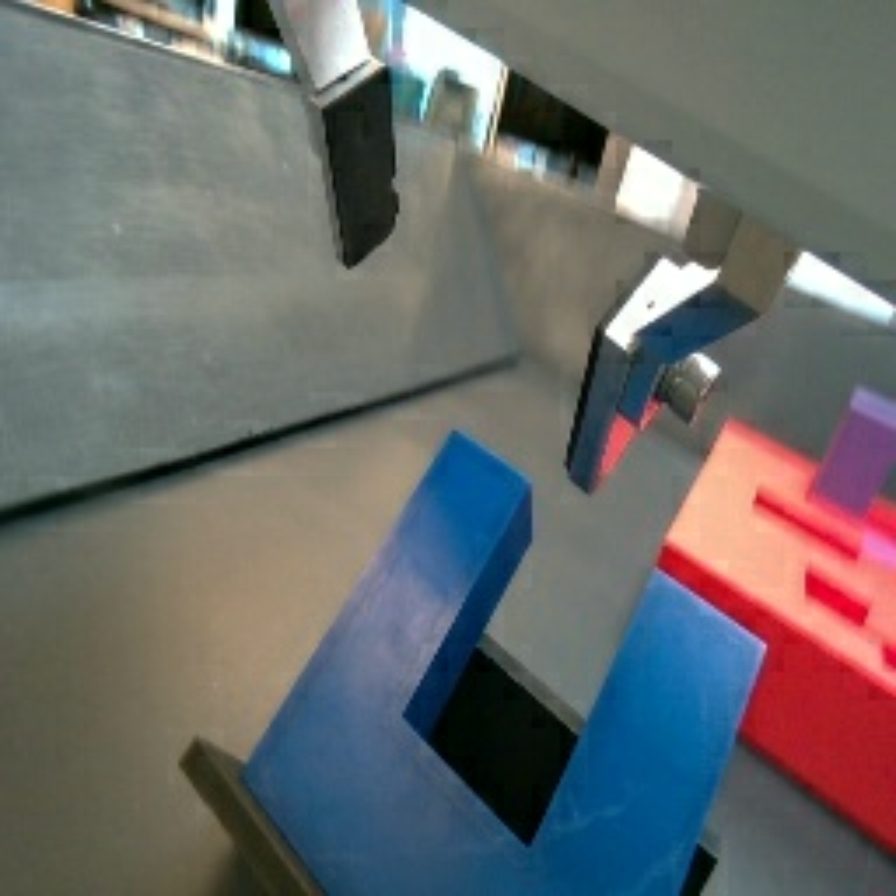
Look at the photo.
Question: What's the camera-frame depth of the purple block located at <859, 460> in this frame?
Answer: 0.350 meters

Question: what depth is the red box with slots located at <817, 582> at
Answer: 0.286 meters

